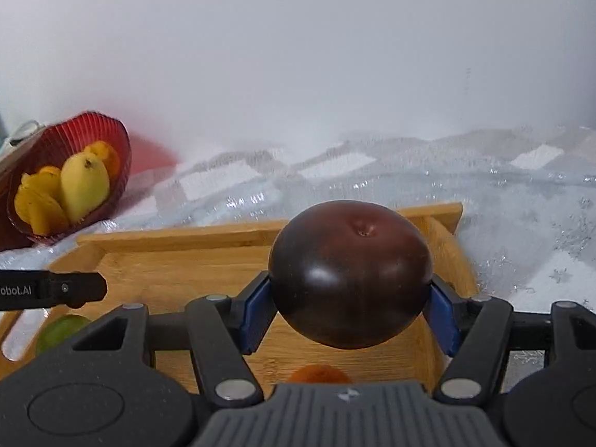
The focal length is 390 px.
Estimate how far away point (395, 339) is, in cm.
21.1
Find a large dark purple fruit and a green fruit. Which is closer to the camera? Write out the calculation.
Large dark purple fruit: at (350, 267), depth ~ 11.4 cm
Green fruit: at (65, 326), depth ~ 18.2 cm
Comparison: 11.4 < 18.2
Closer to the camera: large dark purple fruit
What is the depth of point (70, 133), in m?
0.489
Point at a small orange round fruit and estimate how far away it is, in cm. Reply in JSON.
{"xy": [312, 373], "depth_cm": 16.6}
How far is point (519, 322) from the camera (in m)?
0.087
